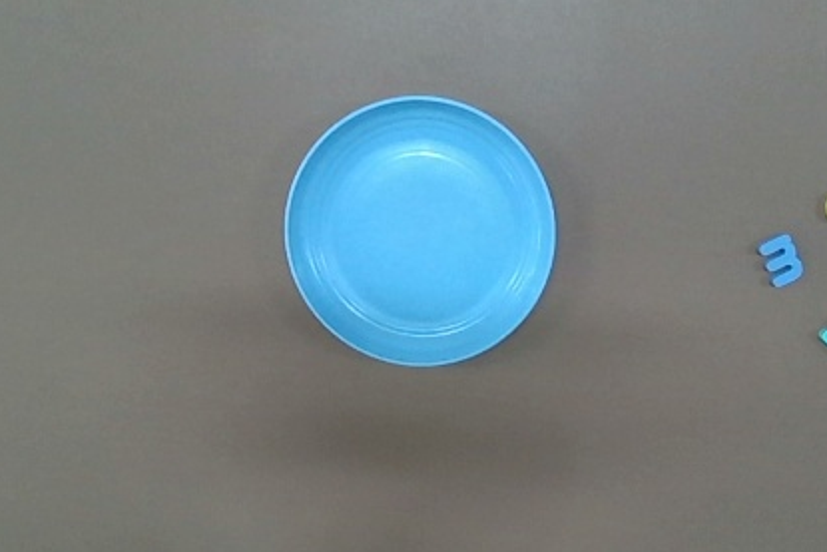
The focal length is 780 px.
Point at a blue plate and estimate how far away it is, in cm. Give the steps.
Position in the image: (419, 220)
Edge pixels: (324, 136), (515, 327)
Size in the image = sqrt((515 - 324)**2 + (327 - 136)**2) = 270 px
True size ~ 19.8 cm
Depth = focal length * true size / size in the image = 780 * 19.8 / 270 = 57.2 cm
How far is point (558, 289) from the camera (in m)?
0.60
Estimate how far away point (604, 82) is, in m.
0.56
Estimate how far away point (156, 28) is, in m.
0.55
